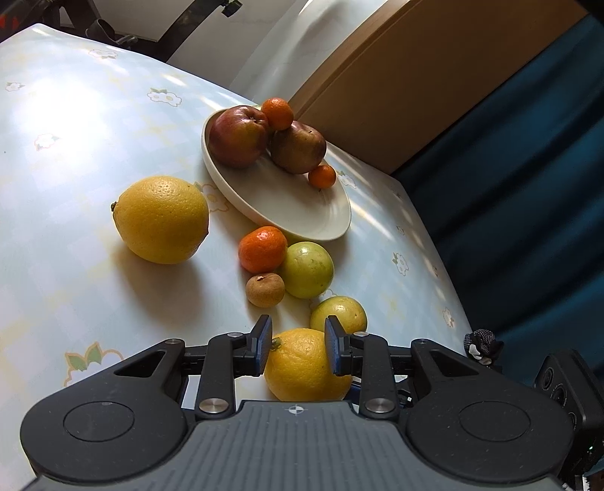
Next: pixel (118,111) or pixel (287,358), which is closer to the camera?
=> pixel (287,358)
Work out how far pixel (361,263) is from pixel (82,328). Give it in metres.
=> 0.302 metres
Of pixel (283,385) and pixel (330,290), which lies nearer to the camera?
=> pixel (283,385)
